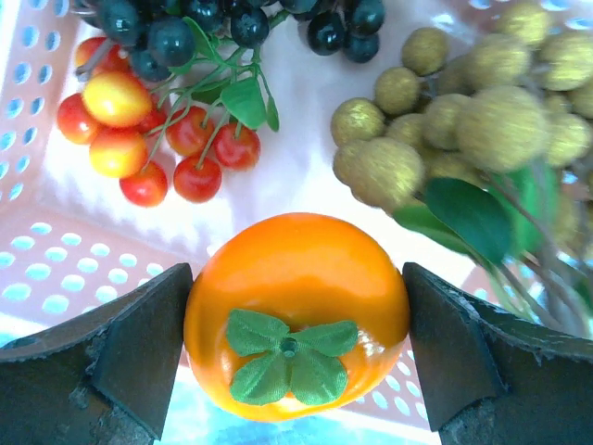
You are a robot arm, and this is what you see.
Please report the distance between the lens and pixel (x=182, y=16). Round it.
Estimated at 6 in.
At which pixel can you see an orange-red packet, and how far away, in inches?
This photo doesn't show any orange-red packet.
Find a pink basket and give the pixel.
(x=56, y=278)
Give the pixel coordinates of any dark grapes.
(x=185, y=28)
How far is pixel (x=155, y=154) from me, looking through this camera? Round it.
The depth is 7 in.
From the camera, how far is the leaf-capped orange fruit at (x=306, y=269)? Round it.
Around 4 in.
